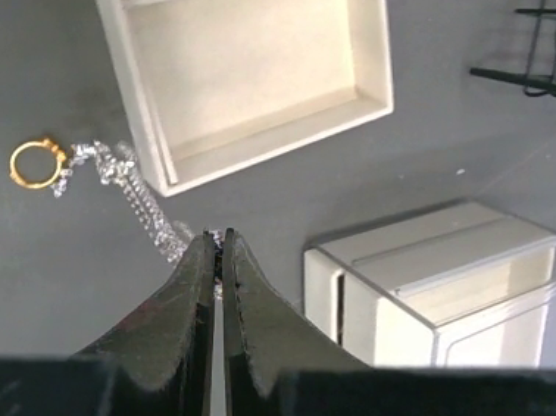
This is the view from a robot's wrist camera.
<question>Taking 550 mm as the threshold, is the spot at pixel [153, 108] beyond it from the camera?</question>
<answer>No</answer>
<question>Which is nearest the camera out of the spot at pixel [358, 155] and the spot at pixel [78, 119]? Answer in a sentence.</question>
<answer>The spot at pixel [78, 119] is in front.</answer>
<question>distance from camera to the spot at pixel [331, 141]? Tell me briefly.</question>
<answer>329 mm from the camera.</answer>
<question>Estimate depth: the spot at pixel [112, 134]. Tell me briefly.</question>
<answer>Looks like 262 mm.</answer>
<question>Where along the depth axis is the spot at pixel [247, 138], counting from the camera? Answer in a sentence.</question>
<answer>The depth is 289 mm.</answer>
